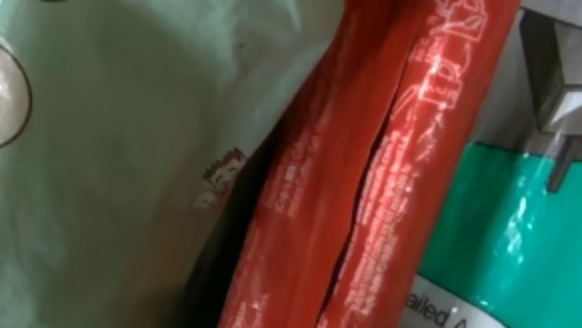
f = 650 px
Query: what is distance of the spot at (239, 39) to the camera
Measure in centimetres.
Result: Roughly 7.3 centimetres
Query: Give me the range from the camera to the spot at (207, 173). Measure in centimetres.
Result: Roughly 8.2 centimetres
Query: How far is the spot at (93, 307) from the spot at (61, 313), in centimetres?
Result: Roughly 0.4 centimetres
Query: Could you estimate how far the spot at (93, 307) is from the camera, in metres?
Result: Roughly 0.082 metres
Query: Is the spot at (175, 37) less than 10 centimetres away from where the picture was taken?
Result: Yes
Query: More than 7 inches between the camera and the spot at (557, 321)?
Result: No
